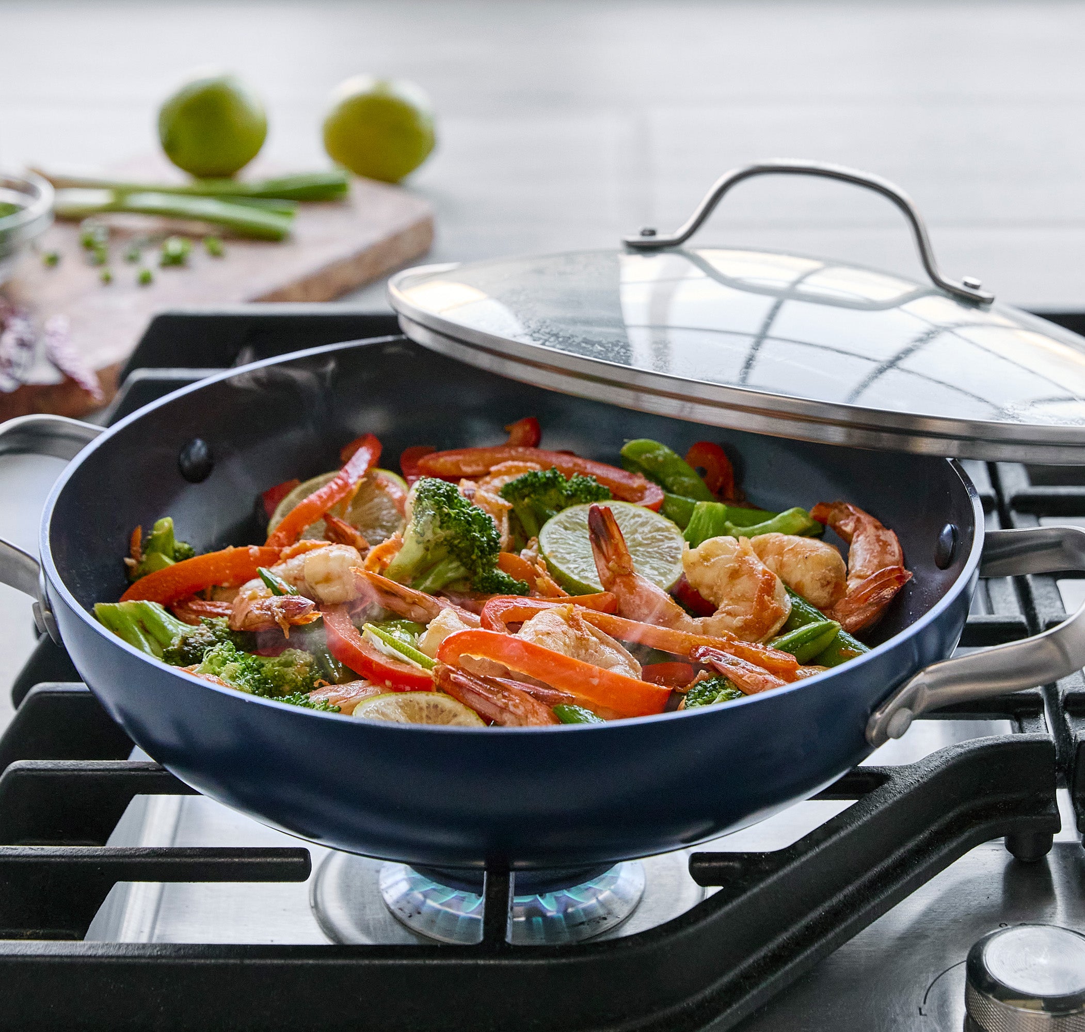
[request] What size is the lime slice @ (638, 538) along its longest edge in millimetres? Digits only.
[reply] 45
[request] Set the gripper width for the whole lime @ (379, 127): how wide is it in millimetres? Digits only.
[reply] 57
